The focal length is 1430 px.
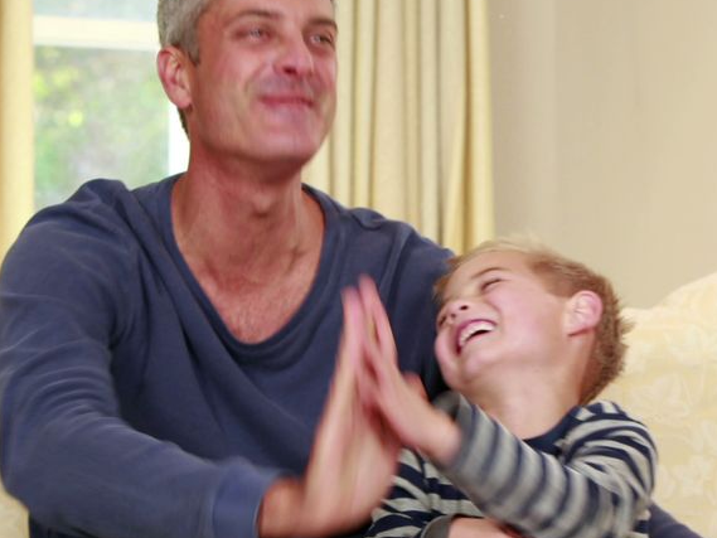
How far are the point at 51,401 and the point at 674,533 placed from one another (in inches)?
29.0

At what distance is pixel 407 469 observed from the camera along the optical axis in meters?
1.53

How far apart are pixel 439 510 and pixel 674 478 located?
1.61 feet

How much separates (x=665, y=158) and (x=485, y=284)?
7.96ft

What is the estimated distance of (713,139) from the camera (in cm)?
372

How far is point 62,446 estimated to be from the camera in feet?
3.96

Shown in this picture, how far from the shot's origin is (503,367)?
5.07 feet

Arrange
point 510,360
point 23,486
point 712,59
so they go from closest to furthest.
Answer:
point 23,486 < point 510,360 < point 712,59

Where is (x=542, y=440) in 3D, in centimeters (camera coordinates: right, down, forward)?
(20, 18, 151)

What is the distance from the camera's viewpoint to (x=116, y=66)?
4233 millimetres

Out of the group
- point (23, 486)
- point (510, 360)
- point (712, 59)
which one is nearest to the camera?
point (23, 486)

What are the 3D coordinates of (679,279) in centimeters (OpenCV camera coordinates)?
(87, 3, 383)

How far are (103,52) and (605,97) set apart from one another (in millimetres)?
1465

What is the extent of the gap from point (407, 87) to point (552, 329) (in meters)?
2.75

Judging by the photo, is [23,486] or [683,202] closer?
[23,486]

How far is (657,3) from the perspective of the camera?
3923 millimetres

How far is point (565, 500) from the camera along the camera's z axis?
128 cm

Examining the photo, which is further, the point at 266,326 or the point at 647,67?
the point at 647,67

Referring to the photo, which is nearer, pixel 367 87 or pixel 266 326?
pixel 266 326

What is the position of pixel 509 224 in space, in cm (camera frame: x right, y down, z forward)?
(47, -14, 441)

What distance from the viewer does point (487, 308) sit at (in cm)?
155

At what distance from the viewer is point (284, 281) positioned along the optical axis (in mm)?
1655

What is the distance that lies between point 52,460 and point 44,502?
0.03 metres
